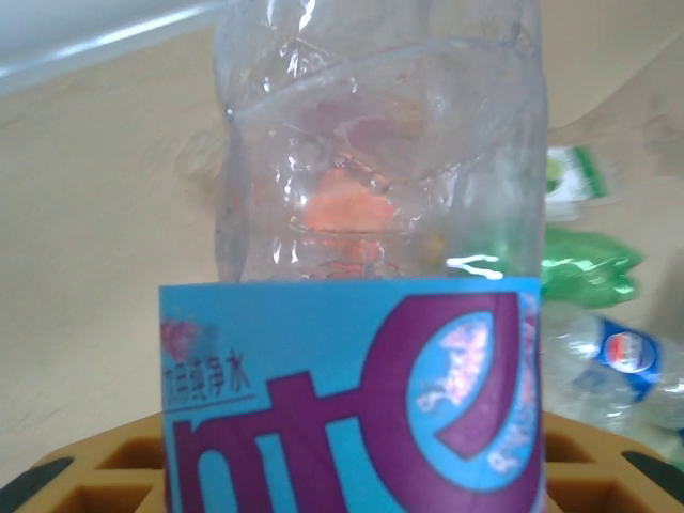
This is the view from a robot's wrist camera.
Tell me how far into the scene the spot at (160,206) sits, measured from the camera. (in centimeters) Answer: 33.7 cm.
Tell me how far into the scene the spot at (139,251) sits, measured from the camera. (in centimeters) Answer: 32.0 cm.
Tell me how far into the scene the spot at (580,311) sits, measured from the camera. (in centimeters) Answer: 30.1 cm.
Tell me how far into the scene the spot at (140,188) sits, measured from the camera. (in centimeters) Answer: 34.1 cm.
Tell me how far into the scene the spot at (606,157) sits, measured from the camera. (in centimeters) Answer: 42.8 cm.
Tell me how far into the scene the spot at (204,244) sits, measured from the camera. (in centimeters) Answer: 33.0 cm.
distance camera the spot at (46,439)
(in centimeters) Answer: 26.4 cm.
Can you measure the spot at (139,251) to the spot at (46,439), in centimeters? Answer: 13.7 cm.
